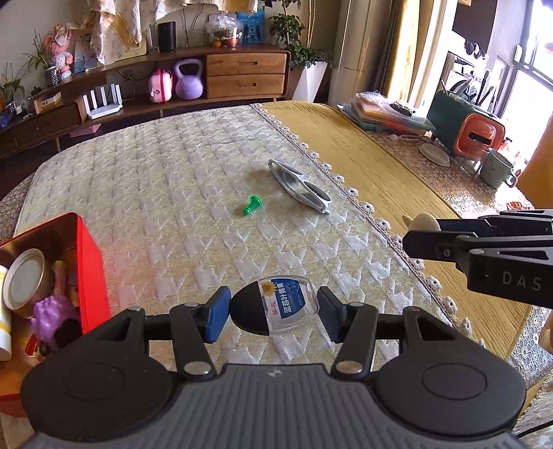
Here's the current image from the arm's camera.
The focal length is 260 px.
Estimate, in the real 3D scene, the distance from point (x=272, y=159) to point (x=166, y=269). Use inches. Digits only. 8.7
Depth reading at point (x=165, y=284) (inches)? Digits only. 9.6
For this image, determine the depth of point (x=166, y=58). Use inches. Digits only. 46.8
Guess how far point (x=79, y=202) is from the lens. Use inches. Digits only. 12.3
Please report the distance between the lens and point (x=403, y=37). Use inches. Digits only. 43.8
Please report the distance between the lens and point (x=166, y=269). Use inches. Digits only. 10.1
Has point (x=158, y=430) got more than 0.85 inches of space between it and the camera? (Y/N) Y
